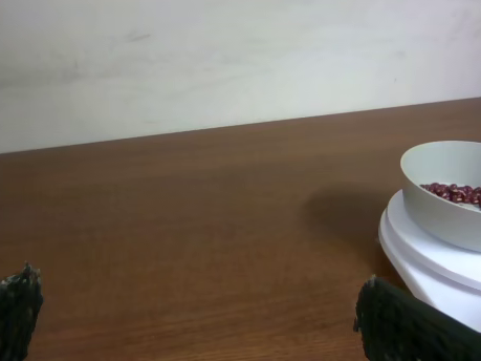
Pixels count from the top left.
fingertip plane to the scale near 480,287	0.12m
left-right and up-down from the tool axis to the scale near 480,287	Right 0.20m, down 0.11m
